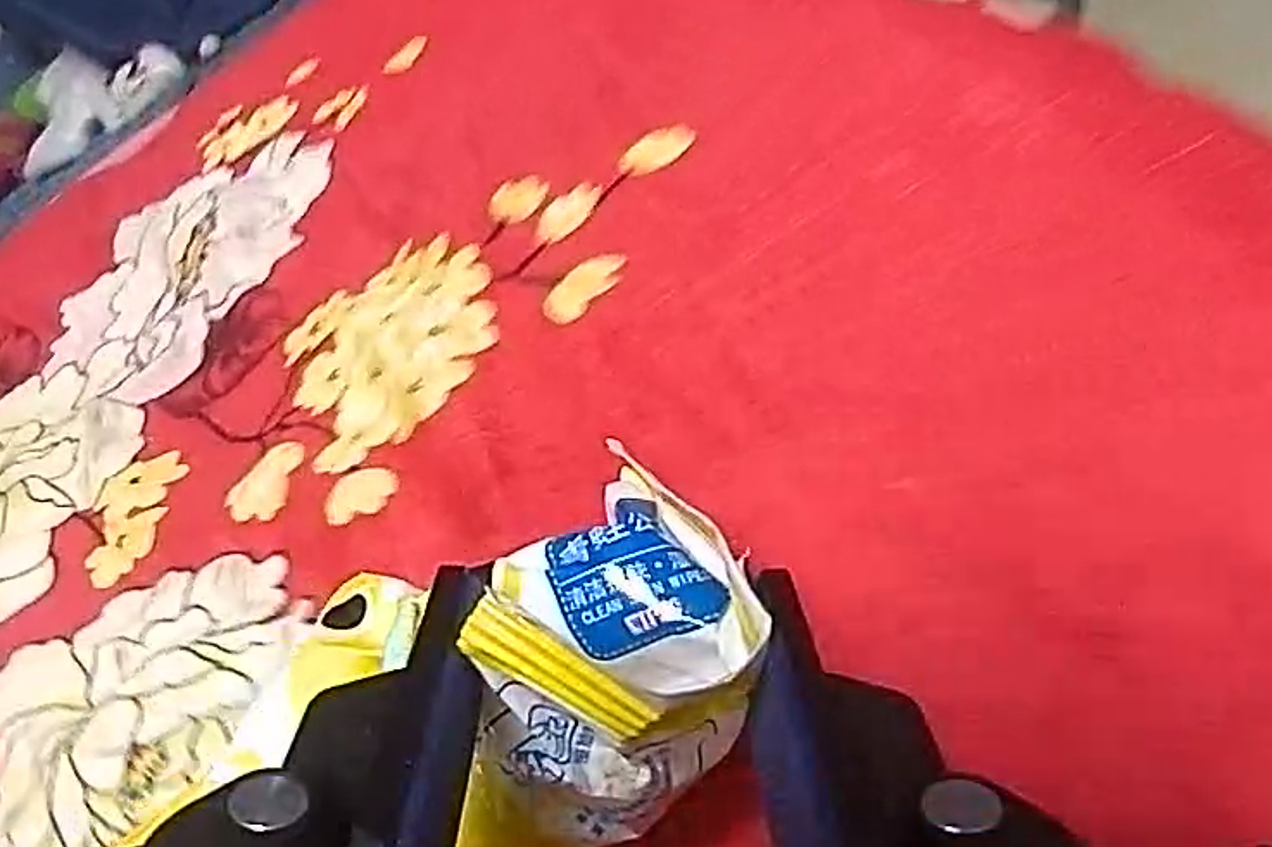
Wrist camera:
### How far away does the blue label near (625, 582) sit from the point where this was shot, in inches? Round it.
Around 5 inches.

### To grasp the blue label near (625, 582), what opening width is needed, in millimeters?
Around 16 millimeters.

